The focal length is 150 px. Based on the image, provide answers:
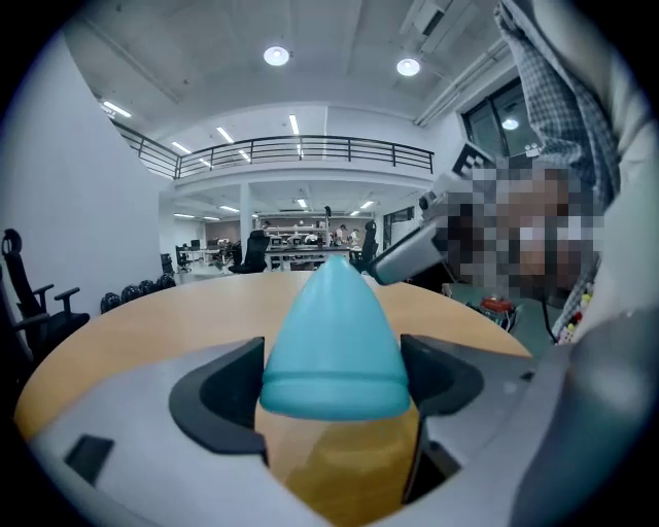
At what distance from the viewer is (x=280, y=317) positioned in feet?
1.022

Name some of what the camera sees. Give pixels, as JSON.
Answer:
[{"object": "railed mezzanine", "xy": [299, 149]}]
